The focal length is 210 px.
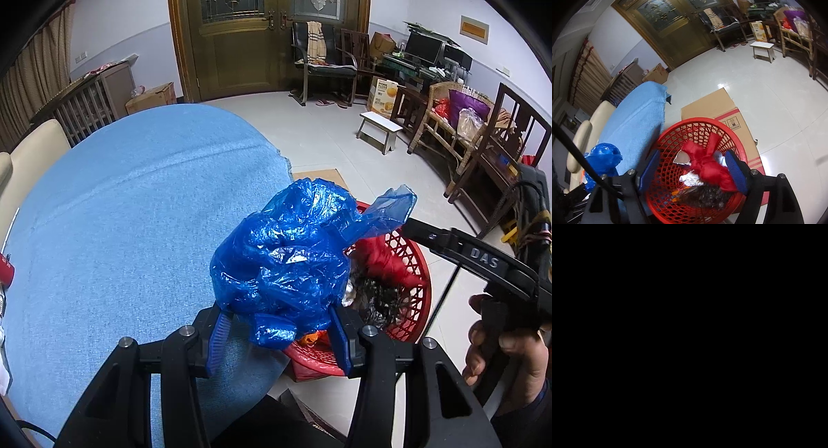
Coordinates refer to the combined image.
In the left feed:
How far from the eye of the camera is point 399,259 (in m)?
0.239

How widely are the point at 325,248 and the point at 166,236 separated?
185 millimetres

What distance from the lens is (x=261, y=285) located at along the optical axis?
3.30 inches

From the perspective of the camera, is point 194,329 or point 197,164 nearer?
point 194,329

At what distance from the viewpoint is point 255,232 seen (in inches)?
3.49

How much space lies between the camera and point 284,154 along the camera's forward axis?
133.6cm

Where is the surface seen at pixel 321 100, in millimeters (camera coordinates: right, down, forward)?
(519, -1510, 1944)

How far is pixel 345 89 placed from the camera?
1.949 meters

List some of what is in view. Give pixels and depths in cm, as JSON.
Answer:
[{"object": "counter", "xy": [121, 224], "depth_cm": 22.3}, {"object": "crumpled blue bag", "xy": [287, 262], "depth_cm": 8.4}]

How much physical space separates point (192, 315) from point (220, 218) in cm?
10.5

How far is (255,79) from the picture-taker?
1986mm

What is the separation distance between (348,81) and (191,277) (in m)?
2.621

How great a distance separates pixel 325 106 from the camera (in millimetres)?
1850

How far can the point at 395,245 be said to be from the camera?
29.7 cm

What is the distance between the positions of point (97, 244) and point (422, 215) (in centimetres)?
137.8

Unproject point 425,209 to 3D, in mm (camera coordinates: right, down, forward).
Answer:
(915, -166, 1052)

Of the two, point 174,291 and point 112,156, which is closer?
point 174,291

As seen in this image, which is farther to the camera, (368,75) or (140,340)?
(368,75)
